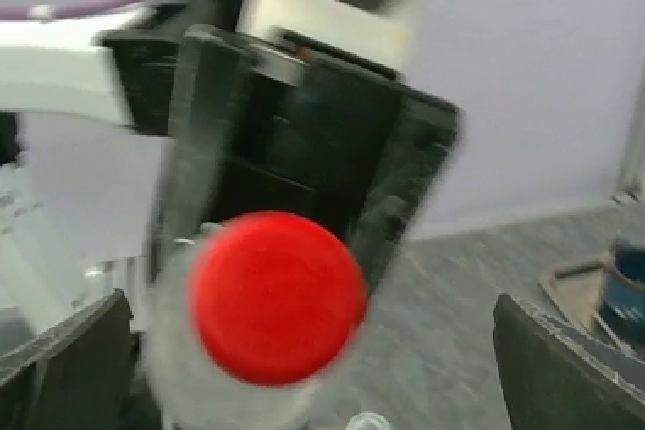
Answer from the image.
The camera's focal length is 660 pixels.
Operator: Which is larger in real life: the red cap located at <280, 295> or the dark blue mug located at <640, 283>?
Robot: dark blue mug
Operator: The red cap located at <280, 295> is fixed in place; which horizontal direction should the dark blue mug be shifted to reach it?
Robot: left
